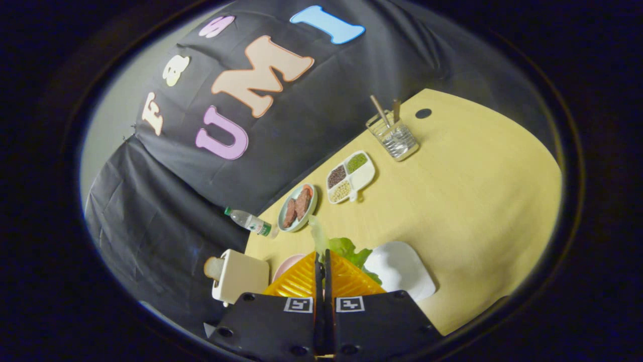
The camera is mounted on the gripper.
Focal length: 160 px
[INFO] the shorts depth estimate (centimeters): no shorts in this image
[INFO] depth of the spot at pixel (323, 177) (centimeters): 64.2
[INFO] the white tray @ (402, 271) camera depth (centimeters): 21.3
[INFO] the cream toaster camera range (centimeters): 38.3
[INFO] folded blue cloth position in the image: not in the image
